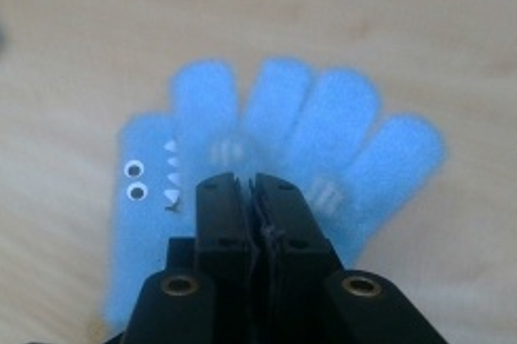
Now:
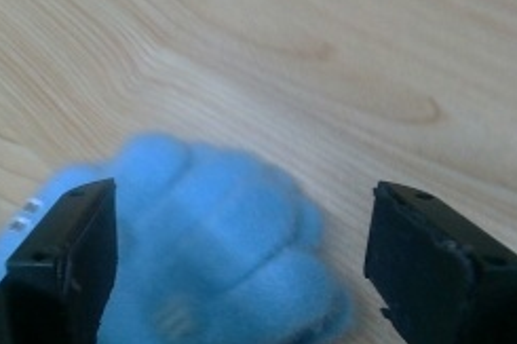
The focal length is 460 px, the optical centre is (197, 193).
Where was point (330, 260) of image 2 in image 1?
out of view
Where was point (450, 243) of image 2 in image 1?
on the gripper
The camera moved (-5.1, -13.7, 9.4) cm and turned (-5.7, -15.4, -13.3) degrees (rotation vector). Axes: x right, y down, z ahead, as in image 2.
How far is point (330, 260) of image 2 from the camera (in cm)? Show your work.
Match in image 1: out of view, so can't triangulate
Estimated depth ~ 13.1 cm
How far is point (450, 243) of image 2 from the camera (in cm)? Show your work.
Match in image 1: it moves with the camera, so can't triangulate
Estimated depth ~ 7.2 cm
